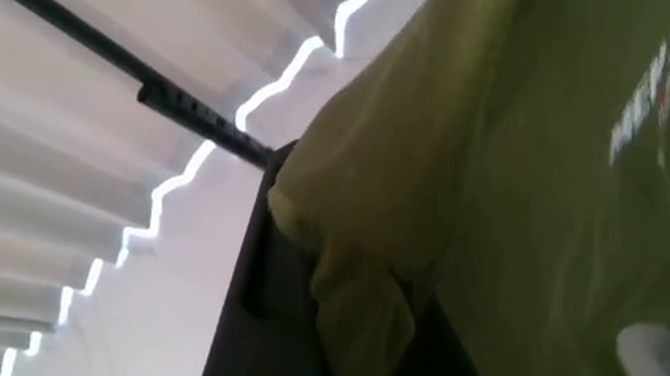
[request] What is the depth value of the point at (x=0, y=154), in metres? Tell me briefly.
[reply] It's 1.19 meters away.
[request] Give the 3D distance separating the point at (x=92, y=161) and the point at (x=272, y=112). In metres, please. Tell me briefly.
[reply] Approximately 0.54 meters.
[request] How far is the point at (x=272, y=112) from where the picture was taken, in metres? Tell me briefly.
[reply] The point at (x=272, y=112) sits about 1.49 meters away.
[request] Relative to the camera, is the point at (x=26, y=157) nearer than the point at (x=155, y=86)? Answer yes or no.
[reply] no
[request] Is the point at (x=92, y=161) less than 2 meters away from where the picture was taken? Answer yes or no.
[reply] yes
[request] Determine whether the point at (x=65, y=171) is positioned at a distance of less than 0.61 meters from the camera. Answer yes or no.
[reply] no
